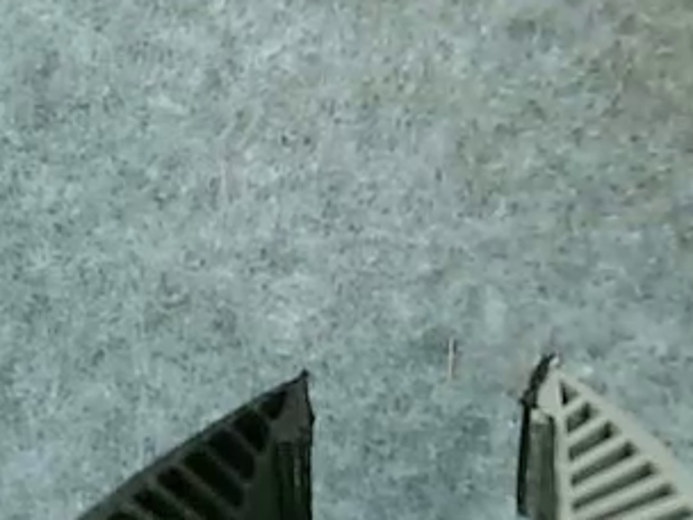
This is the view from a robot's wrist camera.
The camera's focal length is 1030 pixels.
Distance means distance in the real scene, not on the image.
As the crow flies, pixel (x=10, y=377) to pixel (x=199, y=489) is 75 mm.
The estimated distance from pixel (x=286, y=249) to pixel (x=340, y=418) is 28 mm.
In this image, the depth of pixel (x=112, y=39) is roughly 177 mm.
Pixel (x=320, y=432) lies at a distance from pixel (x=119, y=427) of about 34 mm.
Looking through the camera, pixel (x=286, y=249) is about 159 mm away.
